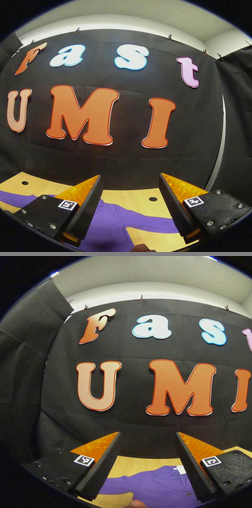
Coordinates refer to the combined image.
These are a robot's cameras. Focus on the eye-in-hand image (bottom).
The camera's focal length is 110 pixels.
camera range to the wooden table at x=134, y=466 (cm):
50
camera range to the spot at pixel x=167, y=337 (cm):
58
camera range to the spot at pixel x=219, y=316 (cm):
48
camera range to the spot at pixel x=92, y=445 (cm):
11
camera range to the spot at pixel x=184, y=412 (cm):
51
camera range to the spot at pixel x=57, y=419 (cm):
71
